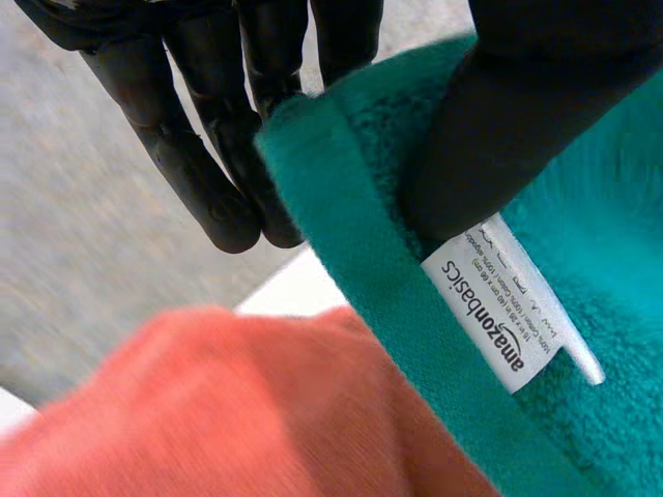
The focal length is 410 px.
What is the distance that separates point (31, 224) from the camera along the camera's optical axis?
0.485 meters

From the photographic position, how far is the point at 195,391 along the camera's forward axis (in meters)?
0.216

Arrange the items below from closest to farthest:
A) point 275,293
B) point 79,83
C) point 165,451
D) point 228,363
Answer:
point 165,451, point 228,363, point 79,83, point 275,293

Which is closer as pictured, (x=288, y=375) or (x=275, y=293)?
(x=288, y=375)

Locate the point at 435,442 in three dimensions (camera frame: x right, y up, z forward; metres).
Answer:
(0.050, -0.093, 0.196)

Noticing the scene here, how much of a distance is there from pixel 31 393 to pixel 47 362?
49 millimetres

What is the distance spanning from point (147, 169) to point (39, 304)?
8.69 inches

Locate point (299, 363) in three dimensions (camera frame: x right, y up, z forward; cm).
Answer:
(-1.7, -6.0, 21.6)

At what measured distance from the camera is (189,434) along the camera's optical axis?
19.4 centimetres

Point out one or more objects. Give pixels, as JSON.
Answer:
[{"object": "small white label", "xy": [508, 321]}]

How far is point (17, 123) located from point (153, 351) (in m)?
0.375

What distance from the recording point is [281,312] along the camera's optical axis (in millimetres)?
555

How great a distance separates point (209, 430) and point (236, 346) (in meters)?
0.047

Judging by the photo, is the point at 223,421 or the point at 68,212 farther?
the point at 68,212

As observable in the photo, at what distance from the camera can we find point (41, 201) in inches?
18.97

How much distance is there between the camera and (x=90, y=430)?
22.8cm

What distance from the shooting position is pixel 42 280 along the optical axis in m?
0.506

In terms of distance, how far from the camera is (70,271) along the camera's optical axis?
516mm
